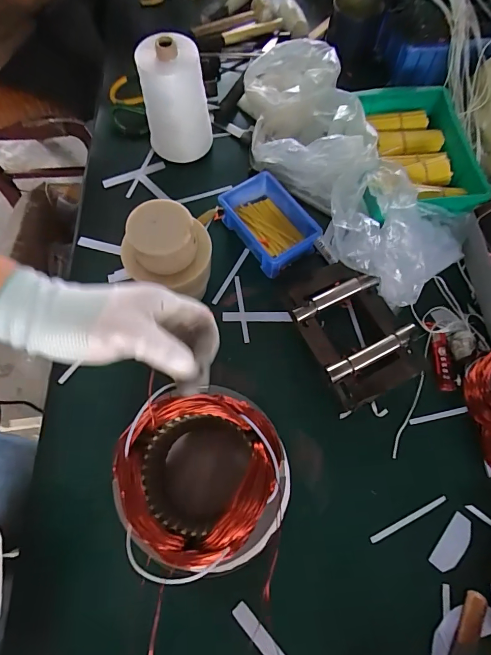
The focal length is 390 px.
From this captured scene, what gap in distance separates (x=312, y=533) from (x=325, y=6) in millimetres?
1020

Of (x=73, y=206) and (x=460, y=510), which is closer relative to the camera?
(x=460, y=510)

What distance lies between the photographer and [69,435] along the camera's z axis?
1.752 ft

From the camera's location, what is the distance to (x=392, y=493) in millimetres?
484

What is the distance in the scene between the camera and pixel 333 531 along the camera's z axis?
478mm

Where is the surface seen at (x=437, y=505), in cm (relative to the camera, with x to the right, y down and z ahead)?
(24.1, 22.3, 48.2)

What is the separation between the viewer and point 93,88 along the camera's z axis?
1095 mm

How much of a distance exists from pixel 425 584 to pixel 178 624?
0.964ft

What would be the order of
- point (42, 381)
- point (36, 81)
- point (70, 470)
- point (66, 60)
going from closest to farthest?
1. point (70, 470)
2. point (66, 60)
3. point (36, 81)
4. point (42, 381)

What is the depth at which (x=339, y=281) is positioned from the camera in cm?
55.2

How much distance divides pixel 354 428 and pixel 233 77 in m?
0.684

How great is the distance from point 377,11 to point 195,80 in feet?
1.397

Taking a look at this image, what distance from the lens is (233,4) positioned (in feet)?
2.574

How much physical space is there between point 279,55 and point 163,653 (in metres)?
0.875

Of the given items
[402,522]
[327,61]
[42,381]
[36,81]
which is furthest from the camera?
[42,381]

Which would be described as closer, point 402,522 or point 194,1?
point 402,522

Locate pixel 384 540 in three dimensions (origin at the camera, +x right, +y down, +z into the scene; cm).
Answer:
(16.9, 25.9, 46.9)

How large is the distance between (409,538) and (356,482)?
0.284 ft

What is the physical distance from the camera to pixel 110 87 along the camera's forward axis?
2.185ft

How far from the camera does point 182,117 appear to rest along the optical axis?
0.603 m

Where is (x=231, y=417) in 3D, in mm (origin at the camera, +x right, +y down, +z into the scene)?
(-13, 81, 347)

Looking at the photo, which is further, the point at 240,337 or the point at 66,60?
the point at 66,60

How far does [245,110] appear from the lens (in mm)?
712
